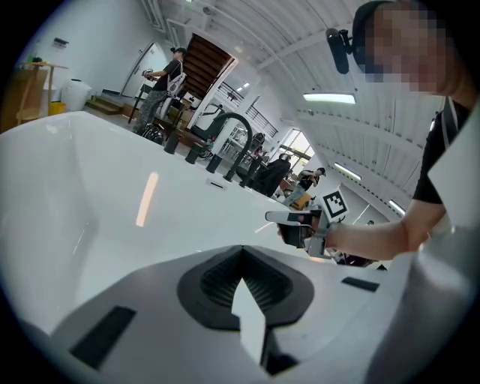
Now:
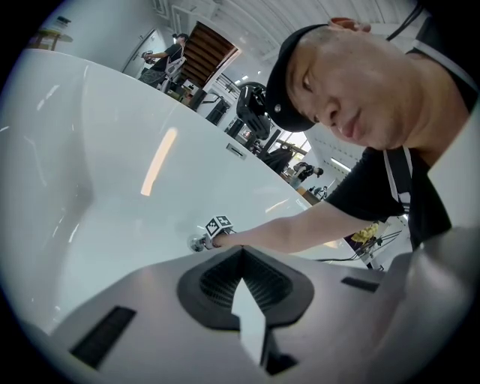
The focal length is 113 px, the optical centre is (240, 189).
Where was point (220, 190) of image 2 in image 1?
[207, 219]
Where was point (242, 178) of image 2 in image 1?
[227, 207]
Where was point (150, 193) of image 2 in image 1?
[143, 224]
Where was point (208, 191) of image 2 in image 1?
[195, 221]
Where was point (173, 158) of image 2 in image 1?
[159, 196]
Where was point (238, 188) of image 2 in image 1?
[224, 216]
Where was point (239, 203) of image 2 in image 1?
[227, 229]
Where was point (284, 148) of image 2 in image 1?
[283, 158]
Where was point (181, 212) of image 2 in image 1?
[172, 240]
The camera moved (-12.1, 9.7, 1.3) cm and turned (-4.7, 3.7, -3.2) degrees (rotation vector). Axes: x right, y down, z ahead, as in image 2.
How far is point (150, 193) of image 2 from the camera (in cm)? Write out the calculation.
In image 1: (143, 224)
Lens distortion: too large to triangulate
Depth ≈ 40.0 cm
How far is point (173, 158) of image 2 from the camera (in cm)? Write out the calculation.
In image 1: (159, 196)
Lens distortion: too large to triangulate
Depth ≈ 39.4 cm
